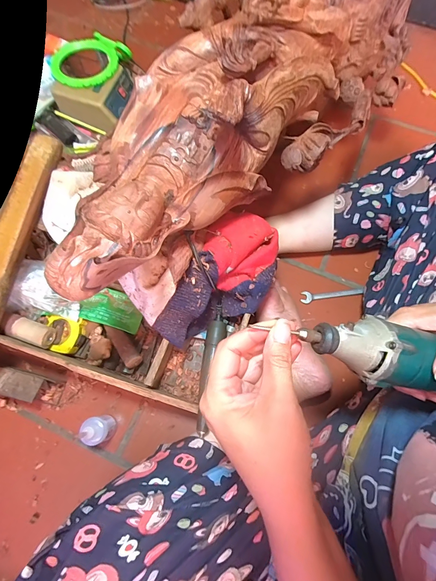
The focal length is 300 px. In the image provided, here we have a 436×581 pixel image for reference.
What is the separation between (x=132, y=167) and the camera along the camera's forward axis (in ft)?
0.97

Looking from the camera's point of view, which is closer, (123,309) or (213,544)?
(213,544)

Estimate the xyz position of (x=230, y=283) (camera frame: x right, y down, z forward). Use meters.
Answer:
(0.016, -0.009, 0.392)

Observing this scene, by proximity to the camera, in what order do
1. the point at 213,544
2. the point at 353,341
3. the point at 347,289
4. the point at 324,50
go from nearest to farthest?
the point at 353,341
the point at 213,544
the point at 324,50
the point at 347,289

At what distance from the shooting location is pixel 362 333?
23.6 centimetres

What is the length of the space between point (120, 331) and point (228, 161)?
27.8 cm

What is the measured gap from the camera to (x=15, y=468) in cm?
43.7

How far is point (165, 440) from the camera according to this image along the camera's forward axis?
0.45 metres

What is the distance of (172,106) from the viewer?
0.960 feet

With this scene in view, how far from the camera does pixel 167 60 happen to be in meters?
0.30

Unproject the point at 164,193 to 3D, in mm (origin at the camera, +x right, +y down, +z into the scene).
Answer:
(-53, -97, 301)

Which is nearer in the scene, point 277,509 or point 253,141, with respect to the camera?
point 277,509

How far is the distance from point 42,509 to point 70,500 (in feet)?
0.13

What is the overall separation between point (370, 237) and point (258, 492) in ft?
1.46

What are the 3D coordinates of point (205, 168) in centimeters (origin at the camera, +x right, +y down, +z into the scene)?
(-1.2, -12.2, 30.1)

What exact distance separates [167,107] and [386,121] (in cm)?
57.5

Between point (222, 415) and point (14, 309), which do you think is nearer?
point (222, 415)

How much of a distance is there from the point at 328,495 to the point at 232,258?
0.874ft

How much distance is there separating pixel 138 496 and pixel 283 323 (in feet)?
0.81

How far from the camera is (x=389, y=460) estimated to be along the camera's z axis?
29.4 cm

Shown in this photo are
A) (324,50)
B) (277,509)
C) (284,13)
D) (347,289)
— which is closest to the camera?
(277,509)

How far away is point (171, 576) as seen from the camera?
0.872 ft

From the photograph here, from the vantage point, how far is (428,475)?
0.23 meters
